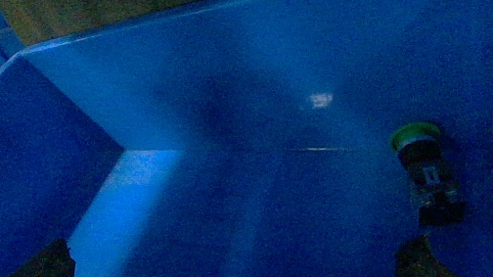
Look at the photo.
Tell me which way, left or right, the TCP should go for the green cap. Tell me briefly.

Hmm, right.

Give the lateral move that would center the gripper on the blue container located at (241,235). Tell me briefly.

About 1.2 inches to the right.

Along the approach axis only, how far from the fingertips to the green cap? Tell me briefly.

Looks like 7.9 inches.

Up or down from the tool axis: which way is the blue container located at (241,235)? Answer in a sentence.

Move the gripper down.

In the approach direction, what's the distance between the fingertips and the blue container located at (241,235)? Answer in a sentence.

I'd say 7.9 inches.

